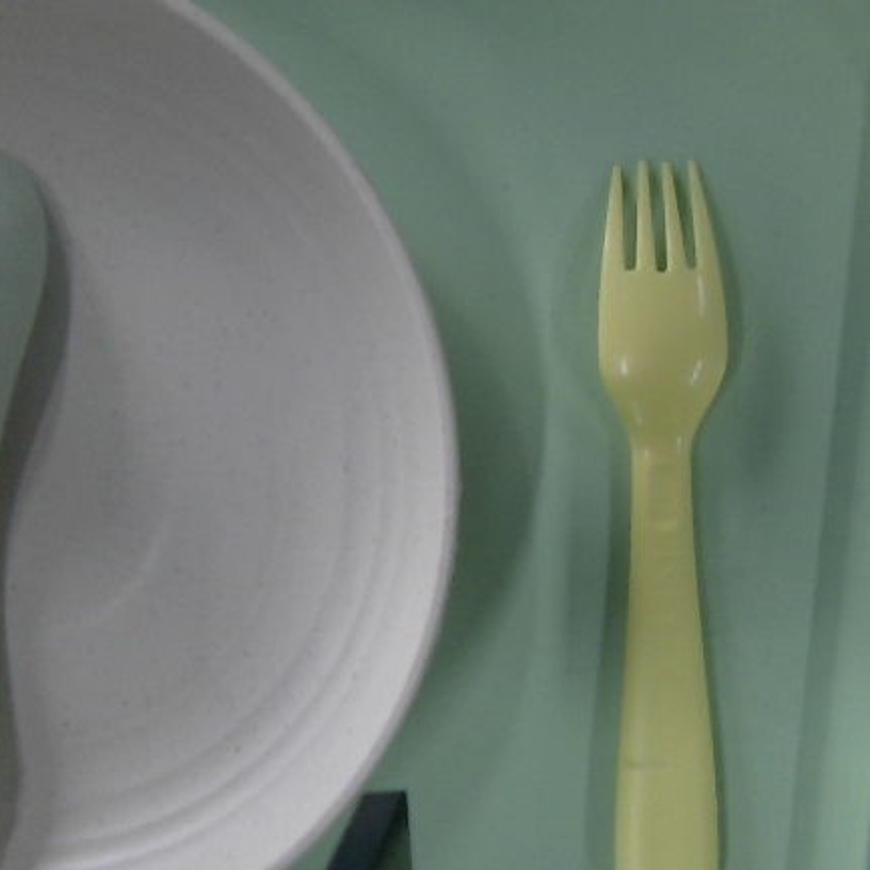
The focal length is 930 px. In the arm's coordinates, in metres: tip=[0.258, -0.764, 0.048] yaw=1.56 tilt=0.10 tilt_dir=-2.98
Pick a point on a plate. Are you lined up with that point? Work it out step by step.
Plate: at (232, 463)
Where the gripper would land: (630, 761)
Error right in the picture ≈ -0.081 m
Error up in the picture ≈ 0.065 m
Picture right, in the arm's axes = (cos(yaw), sin(yaw)) = (cos(1.56), sin(1.56)) = (0.011, 1.000)
Picture up, in the arm's axes = (-sin(yaw), cos(yaw)) = (-1.000, 0.011)
Move = error right × picture right + error up × picture up = -0.081 × (0.011, 1.000) + 0.065 × (-1.000, 0.011) = (-0.066, -0.080) m
Target = tip + move = (0.258, -0.764) + (-0.066, -0.080) = (0.192, -0.844) m
Distance to move = √((-0.066)² + (-0.080)²) = 0.104 m
Lined up (within 0.02 m)? 0.104 ≥ 0.02, so no
